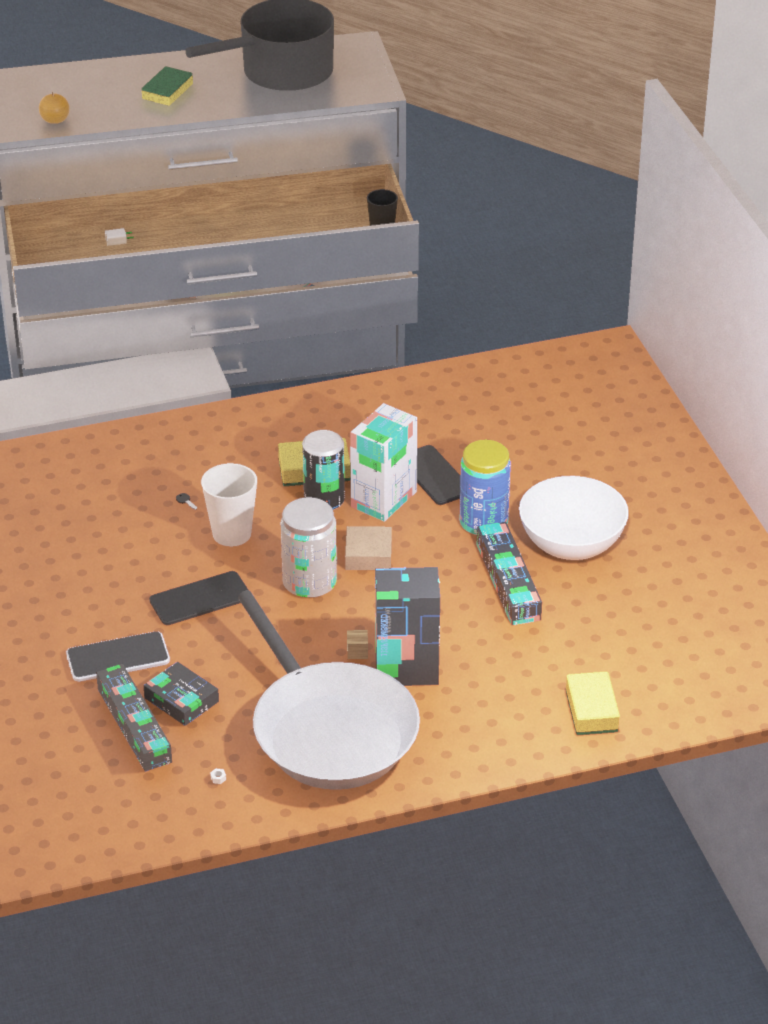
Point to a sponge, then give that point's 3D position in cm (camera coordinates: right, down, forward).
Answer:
(592, 703), at (30.4, 27.9, 363.1)

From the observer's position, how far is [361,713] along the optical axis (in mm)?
3659

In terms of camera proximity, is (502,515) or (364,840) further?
(364,840)

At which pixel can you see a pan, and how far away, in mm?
(331,717), 3653 mm

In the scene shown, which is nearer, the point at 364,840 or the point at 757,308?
the point at 757,308

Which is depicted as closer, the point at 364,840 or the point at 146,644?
the point at 146,644

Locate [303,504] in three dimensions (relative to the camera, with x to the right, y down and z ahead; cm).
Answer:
(-12.3, -1.1, 381.5)

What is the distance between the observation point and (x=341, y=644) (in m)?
3.779

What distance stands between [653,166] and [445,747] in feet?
3.700

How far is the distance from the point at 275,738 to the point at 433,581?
1.062ft

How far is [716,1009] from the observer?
14.125ft

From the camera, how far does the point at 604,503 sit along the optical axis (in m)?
3.976

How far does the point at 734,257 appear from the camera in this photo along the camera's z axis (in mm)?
3894

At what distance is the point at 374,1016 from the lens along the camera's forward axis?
429.4 centimetres

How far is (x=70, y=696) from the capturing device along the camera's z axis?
369.3 centimetres

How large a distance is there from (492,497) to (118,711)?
0.705m

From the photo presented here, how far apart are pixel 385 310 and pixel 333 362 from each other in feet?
1.216

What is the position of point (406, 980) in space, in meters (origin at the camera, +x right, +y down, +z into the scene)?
(0.039, 0.819, 4.355)

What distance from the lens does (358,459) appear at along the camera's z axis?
3.955 metres
